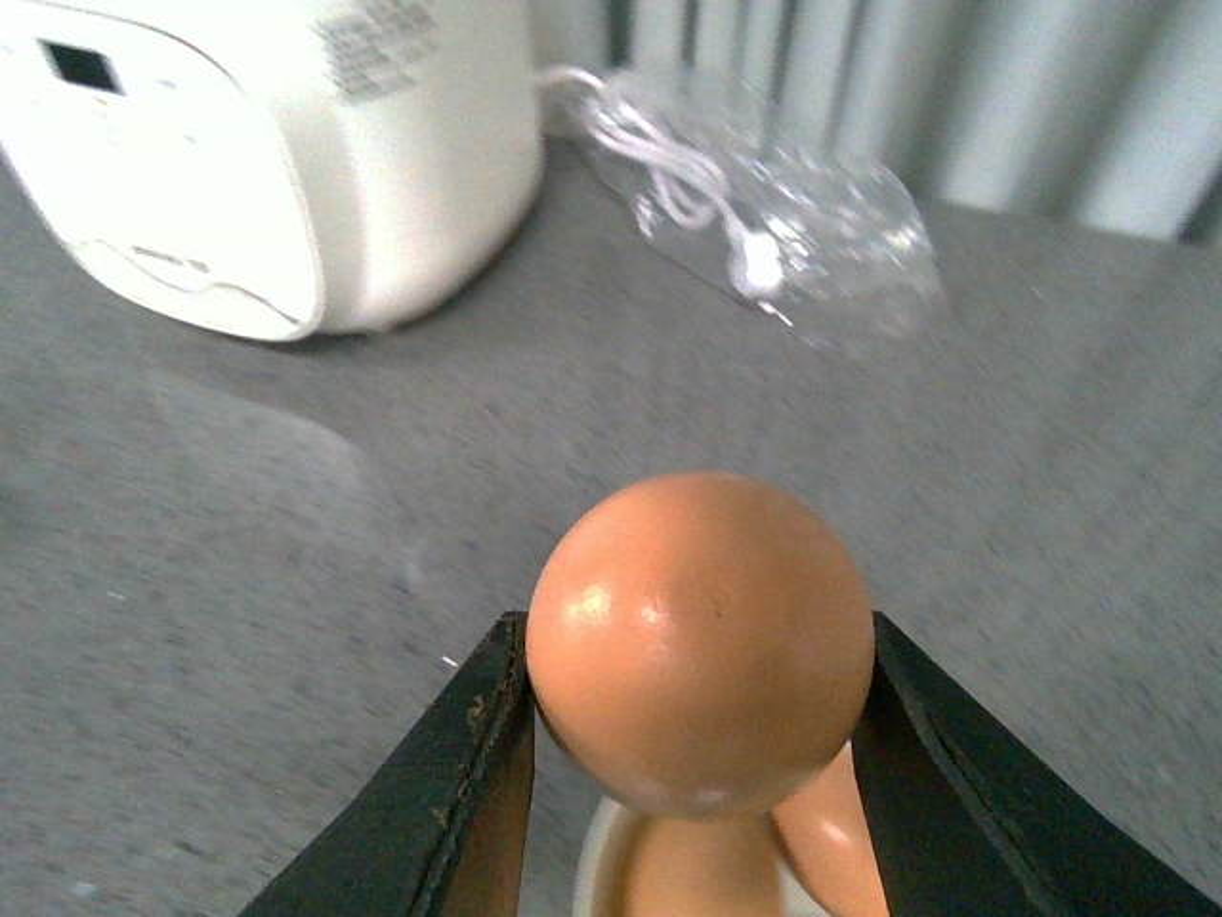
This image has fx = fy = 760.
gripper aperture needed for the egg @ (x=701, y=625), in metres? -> 0.040
